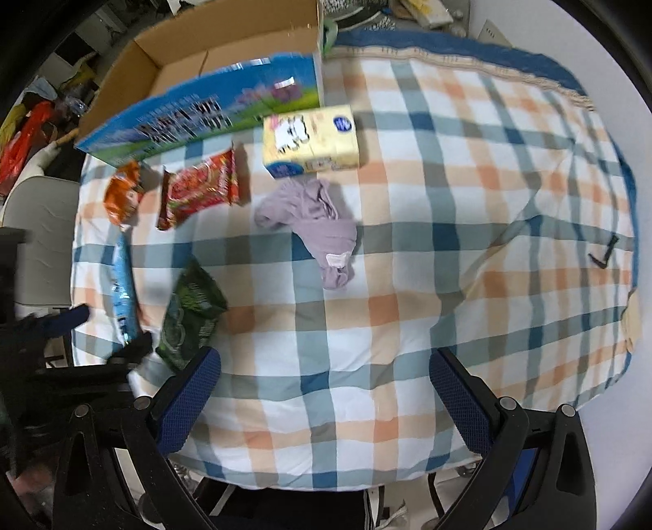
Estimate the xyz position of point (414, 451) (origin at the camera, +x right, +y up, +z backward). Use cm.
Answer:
(9.6, -18.4, -20.7)

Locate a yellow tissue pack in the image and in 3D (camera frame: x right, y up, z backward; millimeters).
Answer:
(312, 141), at (-11, 125, -207)

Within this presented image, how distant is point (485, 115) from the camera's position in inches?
9.00

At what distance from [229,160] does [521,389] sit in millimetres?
425

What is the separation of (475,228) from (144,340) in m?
0.360

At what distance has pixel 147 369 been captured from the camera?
0.219 metres

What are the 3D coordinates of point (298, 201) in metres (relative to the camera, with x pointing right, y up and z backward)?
(-0.025, 0.074, -0.236)

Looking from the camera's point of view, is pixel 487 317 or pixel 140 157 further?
pixel 140 157

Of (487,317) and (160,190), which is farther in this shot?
(160,190)

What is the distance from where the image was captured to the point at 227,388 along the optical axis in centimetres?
21.3

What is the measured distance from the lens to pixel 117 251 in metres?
0.236

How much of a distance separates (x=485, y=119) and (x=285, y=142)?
261mm

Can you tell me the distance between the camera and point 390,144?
234 mm

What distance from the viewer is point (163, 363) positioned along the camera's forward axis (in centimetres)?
21.5

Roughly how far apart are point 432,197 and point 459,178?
44mm

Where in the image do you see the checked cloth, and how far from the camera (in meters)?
[448,245], 0.224 meters

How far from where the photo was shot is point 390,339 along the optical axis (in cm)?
22.1

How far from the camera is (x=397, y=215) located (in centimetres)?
22.8

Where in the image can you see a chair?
(37,237)

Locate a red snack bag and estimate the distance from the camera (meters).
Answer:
(200, 188), 0.235 meters

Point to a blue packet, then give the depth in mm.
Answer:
(122, 290), 229 mm

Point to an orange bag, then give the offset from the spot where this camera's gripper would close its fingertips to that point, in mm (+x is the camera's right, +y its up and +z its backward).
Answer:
(122, 196), offset (-259, 140, -103)
